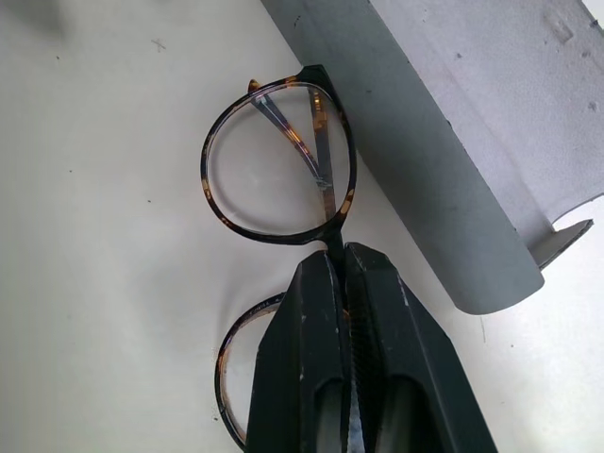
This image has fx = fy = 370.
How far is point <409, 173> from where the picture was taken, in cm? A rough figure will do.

11 centimetres.

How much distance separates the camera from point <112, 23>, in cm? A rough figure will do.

13 centimetres.

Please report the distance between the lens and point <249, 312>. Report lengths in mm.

118 millimetres.

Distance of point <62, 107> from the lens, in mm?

117 millimetres.

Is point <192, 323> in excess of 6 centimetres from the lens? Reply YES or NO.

YES.

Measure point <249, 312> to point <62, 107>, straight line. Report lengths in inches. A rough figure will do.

3 inches.

